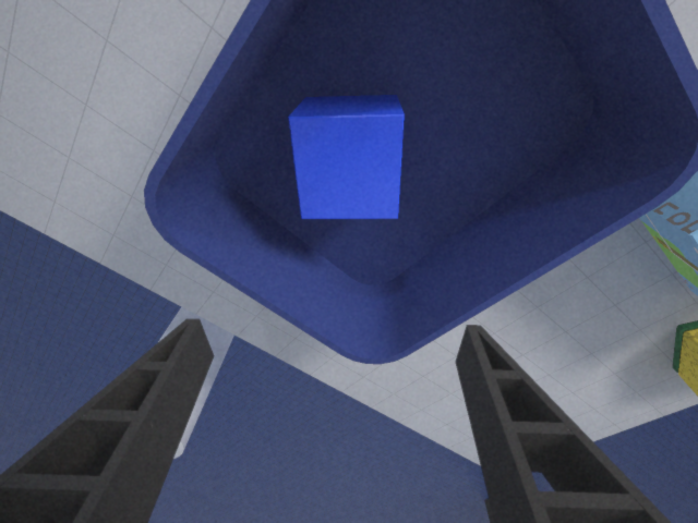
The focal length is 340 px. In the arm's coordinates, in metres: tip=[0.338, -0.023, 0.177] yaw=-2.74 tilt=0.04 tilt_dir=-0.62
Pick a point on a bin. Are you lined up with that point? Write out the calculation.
Bin: pixel (481, 155)
Where the gripper would land: (347, 214)
Offset right in the picture ≈ 0.073 m
Offset up in the picture ≈ 0.015 m
Picture right, in the arm's axes = (cos(yaw), sin(yaw)) = (cos(-2.74), sin(-2.74)) = (-0.920, -0.391)
Picture up, in the arm's axes = (-sin(yaw), cos(yaw)) = (0.391, -0.920)
Move = offset right × picture right + offset up × picture up = 0.073 × (-0.920, -0.391) + 0.015 × (0.391, -0.920) = (-0.061, -0.042) m
Goal = tip + move = (0.338, -0.023) + (-0.061, -0.042) = (0.277, -0.065) m
Length of the move = √((-0.061)² + (-0.042)²) = 0.074 m
Lined up (within 0.02 m)? 0.074 ≥ 0.02, so no
